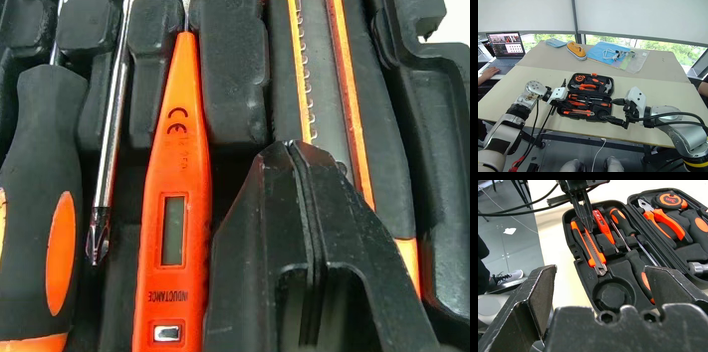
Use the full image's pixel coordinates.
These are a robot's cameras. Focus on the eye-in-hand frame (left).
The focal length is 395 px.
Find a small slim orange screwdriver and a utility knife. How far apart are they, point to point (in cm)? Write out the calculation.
Small slim orange screwdriver: at (168, 222), depth ≈ 9.5 cm
Utility knife: at (322, 63), depth ≈ 11.3 cm
Offset in the image plane ≈ 5.8 cm
Depth offset = 11.3 - 9.5 = 1.8 cm
Distance = √(offset in the image plane² + depth offset²) = √(5.8² + 1.8²) = 6.1 cm
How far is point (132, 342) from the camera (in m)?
0.090
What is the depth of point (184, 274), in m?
0.090
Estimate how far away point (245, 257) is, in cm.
6.1
